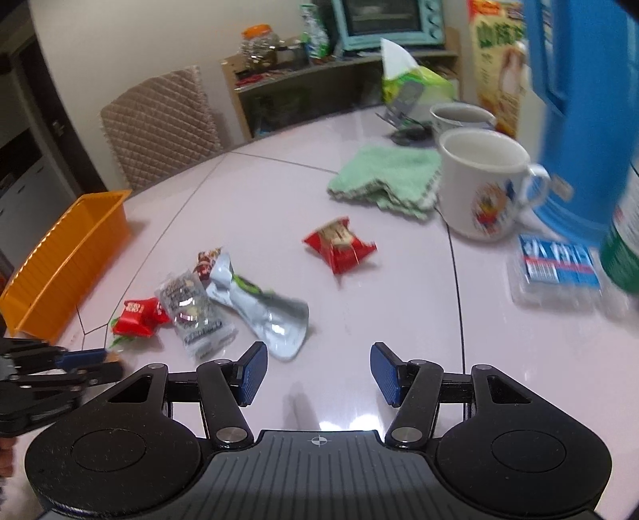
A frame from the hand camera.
Question: Do you think pixel [294, 424] or pixel [234, 238] is closer to the camera?
Answer: Pixel [294, 424].

Question: camera distance: pixel [206, 267] less than pixel [88, 180]?
Answer: Yes.

Question: is pixel [378, 276] closer than 0.6 m to the camera
Answer: Yes.

Question: What's the distance from my viewpoint to pixel [152, 198]? Use m.
Answer: Approximately 0.47 m.

Question: Calculate the distance from pixel [294, 424] to pixel [152, 198]. Use m.
Answer: Approximately 0.47 m.

Question: how far away is pixel [240, 332] from the camera in this shot
Use m.
Answer: Approximately 0.25 m.

